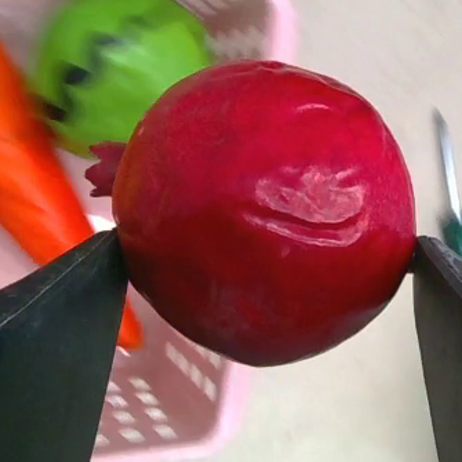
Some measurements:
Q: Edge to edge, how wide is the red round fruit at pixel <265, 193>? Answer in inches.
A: Approximately 2.5 inches.
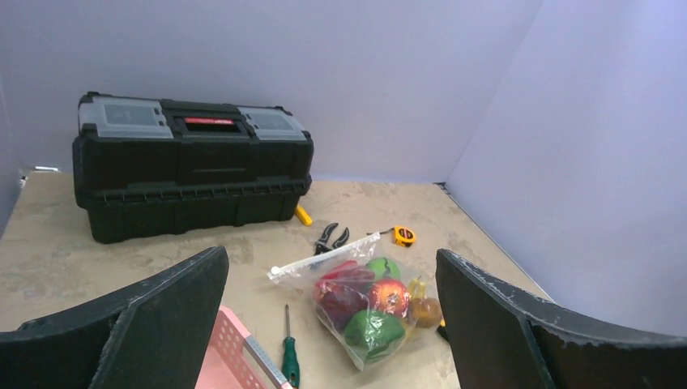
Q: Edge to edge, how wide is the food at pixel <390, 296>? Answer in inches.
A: Approximately 2.7 inches.
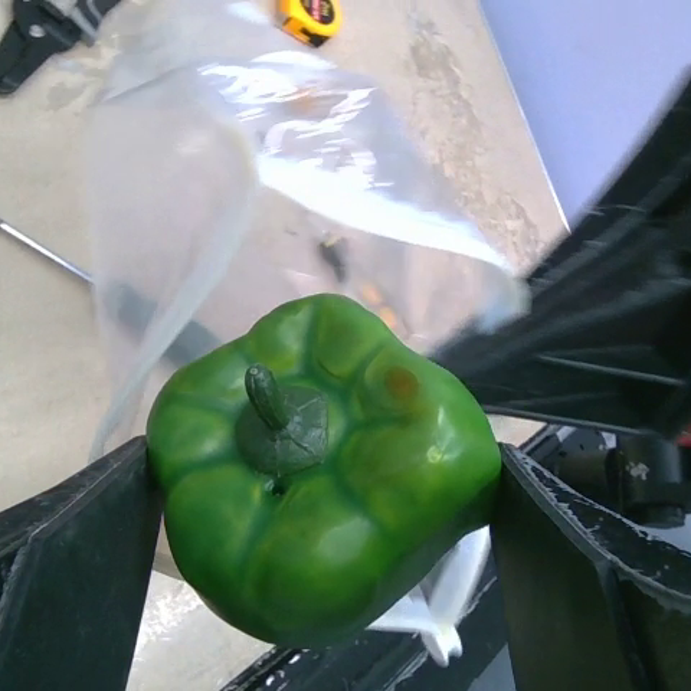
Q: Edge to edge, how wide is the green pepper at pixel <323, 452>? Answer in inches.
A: Approximately 2.5 inches.
